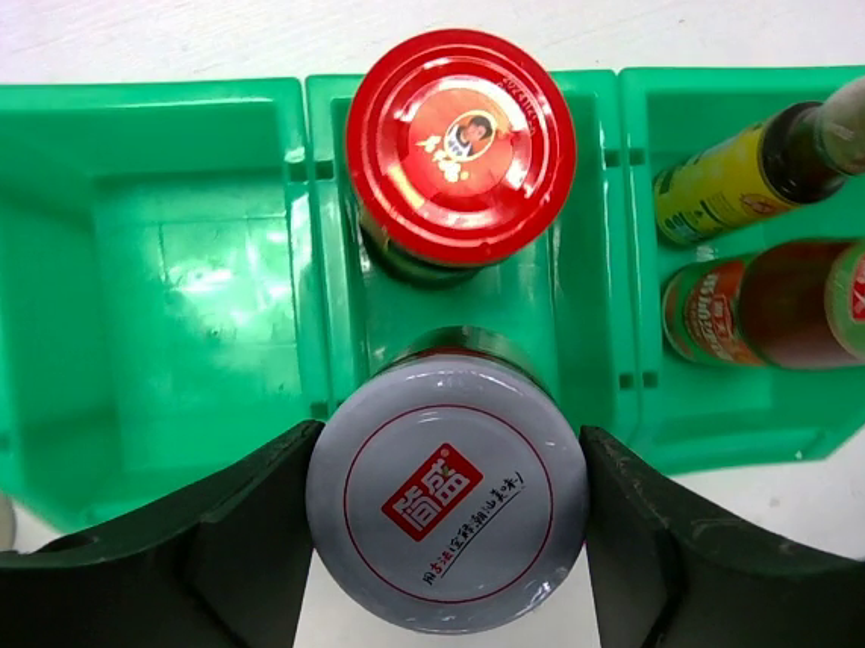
Depth to the red-lidded jar @ x=459, y=124, please. Report lengths in inches.
approx. 6.5in

Depth to the green tray @ x=197, y=306, please. Report lengths in inches.
approx. 11.3in

need width of the red-lidded jar @ x=459, y=124
Report lengths in inches.
approx. 2.6in

